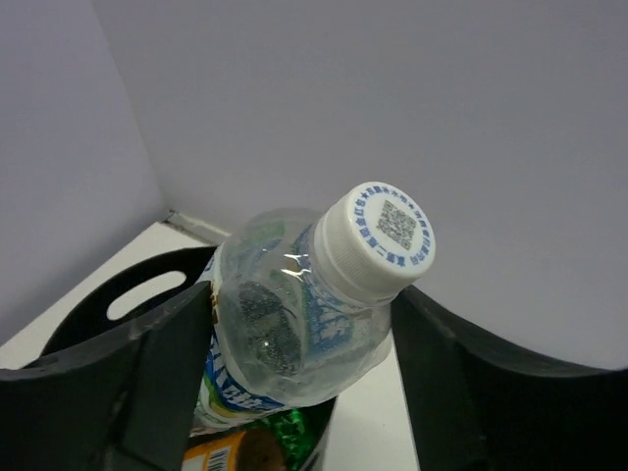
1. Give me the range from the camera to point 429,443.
10.2 centimeters
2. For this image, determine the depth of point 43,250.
55.1 centimeters
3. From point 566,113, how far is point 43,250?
65.1 centimeters
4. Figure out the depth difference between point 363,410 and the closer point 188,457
20.7 centimeters
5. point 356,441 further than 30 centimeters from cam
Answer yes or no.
Yes
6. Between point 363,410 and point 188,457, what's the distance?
26.0 centimeters
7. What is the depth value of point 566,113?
30.5 centimeters
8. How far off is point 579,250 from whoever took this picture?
37.1 centimeters
